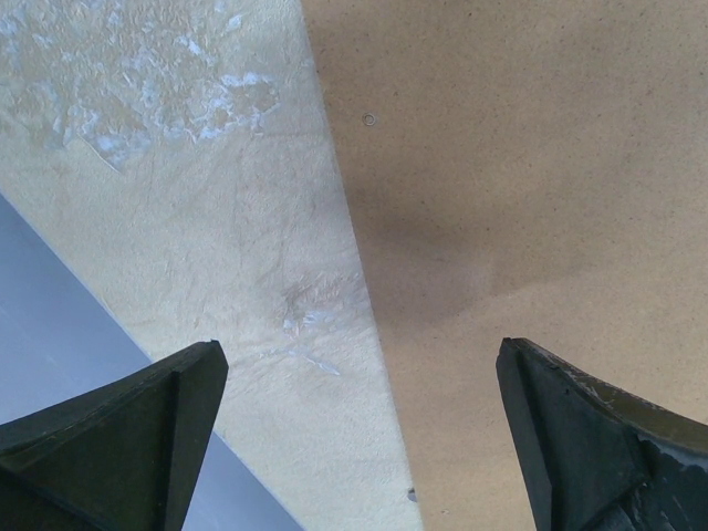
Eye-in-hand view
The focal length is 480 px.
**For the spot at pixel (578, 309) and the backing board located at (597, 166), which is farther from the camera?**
The spot at pixel (578, 309).

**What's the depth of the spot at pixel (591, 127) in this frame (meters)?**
0.135 meters.

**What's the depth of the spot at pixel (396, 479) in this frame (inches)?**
9.2 inches.

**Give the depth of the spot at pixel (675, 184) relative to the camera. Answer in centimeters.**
13.7 centimeters.

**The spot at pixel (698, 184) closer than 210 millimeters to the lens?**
Yes.

